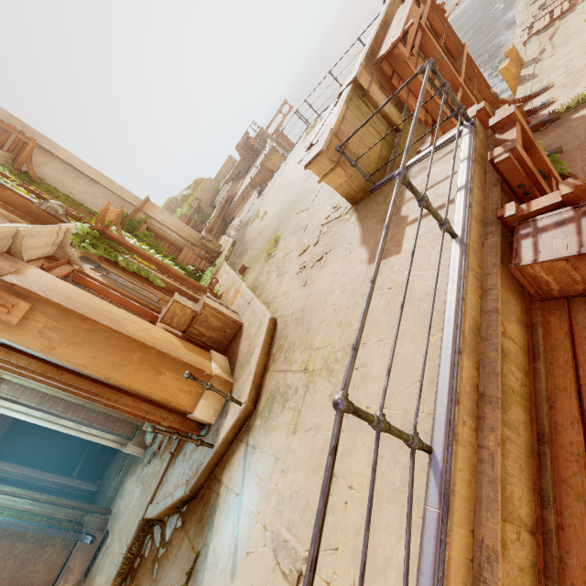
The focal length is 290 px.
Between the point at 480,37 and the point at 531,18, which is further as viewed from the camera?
the point at 480,37

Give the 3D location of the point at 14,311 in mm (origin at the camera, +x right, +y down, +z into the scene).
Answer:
(-3676, 247, 3863)

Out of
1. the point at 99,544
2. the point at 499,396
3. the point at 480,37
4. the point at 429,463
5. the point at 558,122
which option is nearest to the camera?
the point at 429,463

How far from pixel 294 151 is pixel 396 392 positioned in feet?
49.3

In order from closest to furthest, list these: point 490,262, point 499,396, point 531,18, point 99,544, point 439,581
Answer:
point 439,581 → point 499,396 → point 490,262 → point 99,544 → point 531,18

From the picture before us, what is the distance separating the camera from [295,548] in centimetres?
258

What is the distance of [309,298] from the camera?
4.98 m

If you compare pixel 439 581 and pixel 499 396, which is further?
pixel 499 396

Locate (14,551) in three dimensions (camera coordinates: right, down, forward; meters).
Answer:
(-5.33, 4.95, 5.61)

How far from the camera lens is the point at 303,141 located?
572 inches

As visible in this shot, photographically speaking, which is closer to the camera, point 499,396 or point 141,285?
point 499,396

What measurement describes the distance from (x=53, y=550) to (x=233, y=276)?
760 centimetres

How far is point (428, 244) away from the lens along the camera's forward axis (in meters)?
3.34

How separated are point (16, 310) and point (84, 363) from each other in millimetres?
1068

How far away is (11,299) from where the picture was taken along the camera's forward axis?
386 centimetres

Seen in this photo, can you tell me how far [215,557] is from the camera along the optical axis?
134 inches

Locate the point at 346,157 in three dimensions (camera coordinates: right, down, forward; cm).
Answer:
(89, -224, 487)

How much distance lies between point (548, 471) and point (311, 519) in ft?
6.50

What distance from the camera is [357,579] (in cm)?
208

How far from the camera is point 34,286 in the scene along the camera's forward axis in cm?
419

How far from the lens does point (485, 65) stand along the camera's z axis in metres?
19.6

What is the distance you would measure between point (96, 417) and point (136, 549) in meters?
2.98

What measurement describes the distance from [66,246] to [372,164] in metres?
6.81
